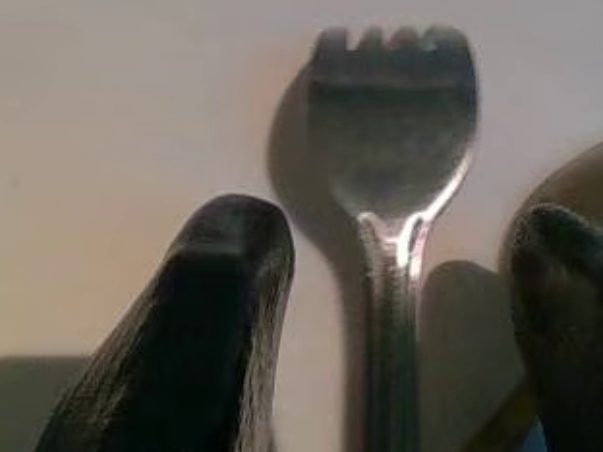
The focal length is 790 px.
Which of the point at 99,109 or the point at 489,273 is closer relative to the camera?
the point at 489,273

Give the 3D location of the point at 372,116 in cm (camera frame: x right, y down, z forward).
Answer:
(1.1, -1.7, 12.0)

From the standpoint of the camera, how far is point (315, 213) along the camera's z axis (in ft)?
0.440

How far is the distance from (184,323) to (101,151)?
0.274 ft

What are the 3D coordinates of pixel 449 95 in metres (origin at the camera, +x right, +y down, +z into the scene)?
(0.023, -0.020, 0.122)

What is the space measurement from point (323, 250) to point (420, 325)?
2.2 cm

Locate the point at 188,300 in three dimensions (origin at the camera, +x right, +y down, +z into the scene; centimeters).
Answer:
(-1.0, 0.7, 7.3)

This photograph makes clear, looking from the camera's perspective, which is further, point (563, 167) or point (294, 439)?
point (563, 167)

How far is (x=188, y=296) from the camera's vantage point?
2.90 inches

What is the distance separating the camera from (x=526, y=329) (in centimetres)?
10.0

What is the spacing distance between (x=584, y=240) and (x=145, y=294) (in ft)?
0.157

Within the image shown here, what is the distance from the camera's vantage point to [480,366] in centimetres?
11.0

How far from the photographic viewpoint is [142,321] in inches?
2.88

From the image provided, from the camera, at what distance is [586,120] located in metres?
0.137

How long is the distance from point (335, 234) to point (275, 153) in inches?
0.85

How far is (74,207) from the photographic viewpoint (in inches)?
5.47

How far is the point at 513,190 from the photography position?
13.0cm

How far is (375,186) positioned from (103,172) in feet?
0.178

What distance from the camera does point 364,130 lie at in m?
0.119

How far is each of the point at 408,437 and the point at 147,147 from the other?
2.88 inches
